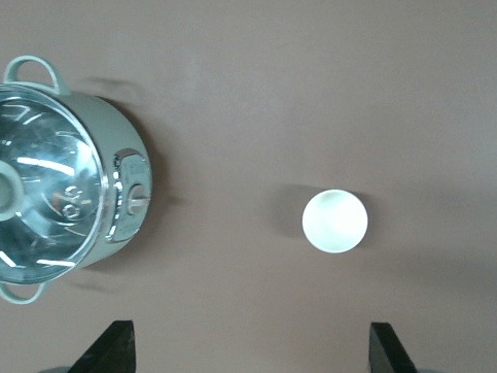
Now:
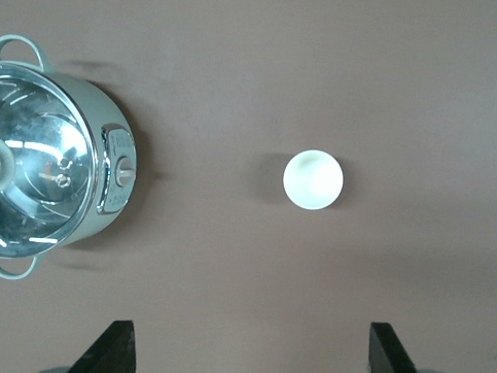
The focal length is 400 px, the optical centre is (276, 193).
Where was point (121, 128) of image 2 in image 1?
[136, 153]
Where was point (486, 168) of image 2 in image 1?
out of view
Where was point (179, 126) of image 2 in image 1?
[197, 150]
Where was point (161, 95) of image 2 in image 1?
[180, 117]
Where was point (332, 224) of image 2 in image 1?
[354, 263]
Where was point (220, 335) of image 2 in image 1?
[229, 368]
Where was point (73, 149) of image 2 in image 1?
[86, 170]
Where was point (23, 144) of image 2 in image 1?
[39, 162]
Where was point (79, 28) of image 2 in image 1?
[100, 44]
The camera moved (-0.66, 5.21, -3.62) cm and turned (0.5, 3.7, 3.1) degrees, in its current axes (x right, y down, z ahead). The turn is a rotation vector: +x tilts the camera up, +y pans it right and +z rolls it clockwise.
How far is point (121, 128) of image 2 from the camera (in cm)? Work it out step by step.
Same point in image 1: (136, 153)
Lens distortion: small
Corrected for the turn = (136, 153) rotated by (-0.5, -3.7, -3.1) degrees = (104, 164)
Disparity in y = 164 - 128 = 36 px
Pixels from centre = 164 - 193 = -29 px
Depth = (focal length × move down - pixels from centre × move ahead) / disparity = (400 × 5.21 - (-29) × (-3.62)) / 36 = (2084 - 104.98) / 36 = 1979.02 / 36 = 55.0 cm
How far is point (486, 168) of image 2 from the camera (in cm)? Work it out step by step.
Same point in image 1: out of view, so can't triangulate
Estimated depth ≈ 58.4 cm
